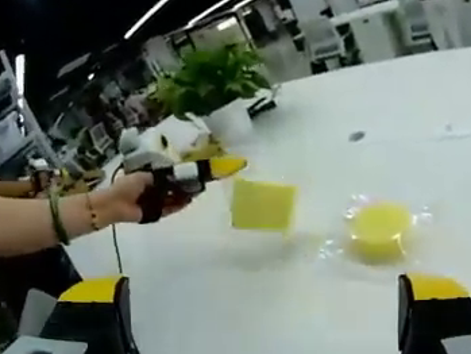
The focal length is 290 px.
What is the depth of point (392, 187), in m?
0.44
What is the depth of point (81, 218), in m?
0.33
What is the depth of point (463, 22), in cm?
209.2
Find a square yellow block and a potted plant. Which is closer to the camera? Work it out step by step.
Square yellow block: at (262, 206), depth ≈ 38.7 cm
Potted plant: at (208, 88), depth ≈ 79.6 cm
Depths: 38.7 < 79.6
Closer to the camera: square yellow block
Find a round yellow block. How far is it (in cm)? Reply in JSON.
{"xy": [378, 226], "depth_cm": 33.6}
